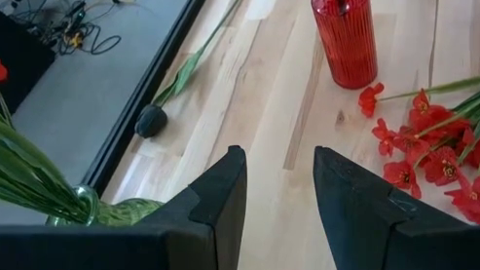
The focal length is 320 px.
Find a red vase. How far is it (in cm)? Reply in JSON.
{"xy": [343, 15], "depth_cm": 26.9}
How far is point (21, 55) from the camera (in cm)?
218.7
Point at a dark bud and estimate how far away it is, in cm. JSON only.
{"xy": [153, 116], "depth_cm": 41.0}
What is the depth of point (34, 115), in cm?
209.6
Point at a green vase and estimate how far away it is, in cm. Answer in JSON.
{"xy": [123, 213], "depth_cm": 26.2}
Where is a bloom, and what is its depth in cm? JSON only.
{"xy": [399, 174], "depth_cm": 24.8}
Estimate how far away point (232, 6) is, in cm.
51.4
